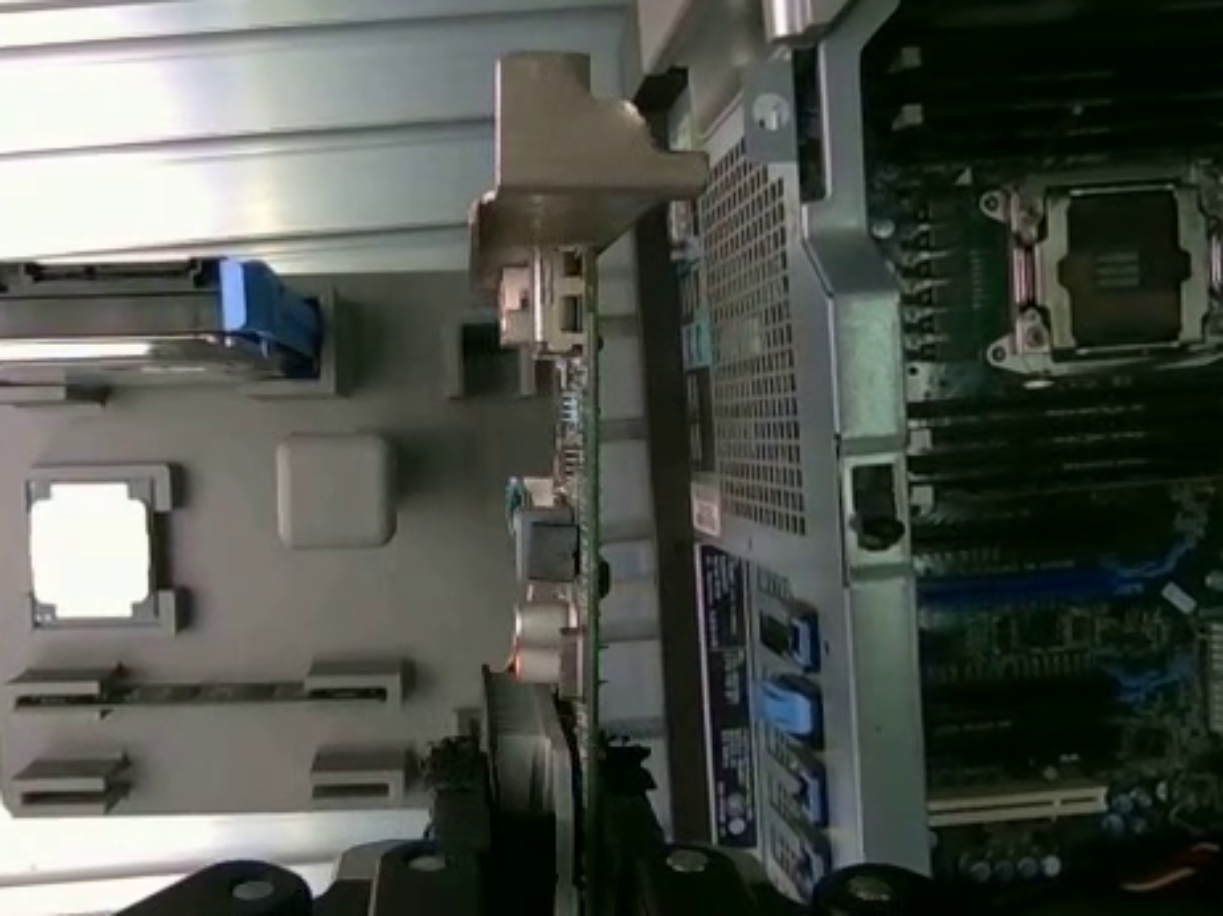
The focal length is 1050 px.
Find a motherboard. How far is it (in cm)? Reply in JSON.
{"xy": [1102, 191], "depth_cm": 38.3}
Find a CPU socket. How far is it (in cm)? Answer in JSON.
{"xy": [1121, 247], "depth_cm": 38.4}
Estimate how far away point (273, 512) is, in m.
0.40
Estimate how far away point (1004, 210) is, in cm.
38.3
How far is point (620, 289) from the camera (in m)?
0.40
